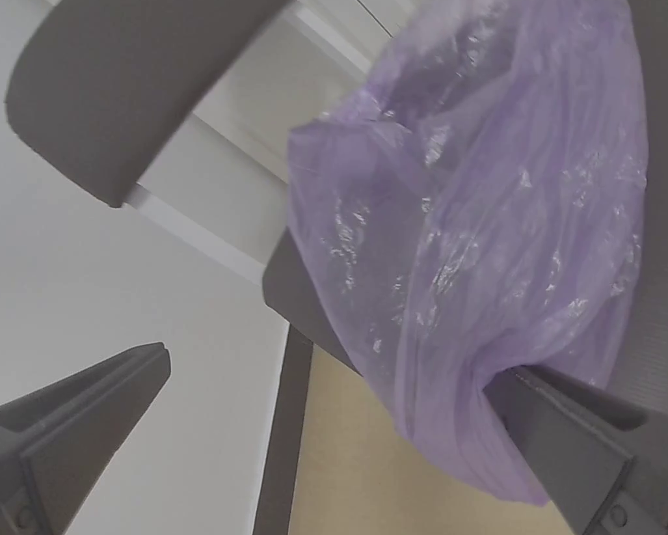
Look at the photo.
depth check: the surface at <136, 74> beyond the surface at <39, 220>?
no
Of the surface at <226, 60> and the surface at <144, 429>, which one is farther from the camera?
The surface at <144, 429> is further away.
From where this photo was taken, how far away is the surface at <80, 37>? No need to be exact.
0.24 meters from the camera.
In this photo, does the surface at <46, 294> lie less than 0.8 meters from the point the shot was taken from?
yes
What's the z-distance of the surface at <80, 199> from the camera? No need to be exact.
Its depth is about 0.58 meters.
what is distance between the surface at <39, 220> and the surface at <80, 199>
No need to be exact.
~0.10 meters
